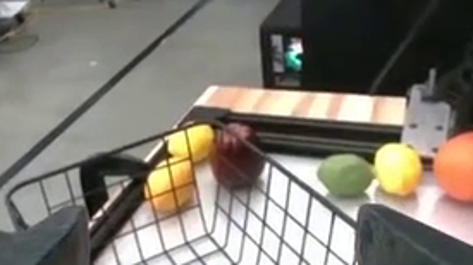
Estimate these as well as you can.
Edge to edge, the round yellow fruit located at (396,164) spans 49 mm.
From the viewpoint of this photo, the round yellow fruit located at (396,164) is 602 mm away.
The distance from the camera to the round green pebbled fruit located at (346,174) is 614 mm.
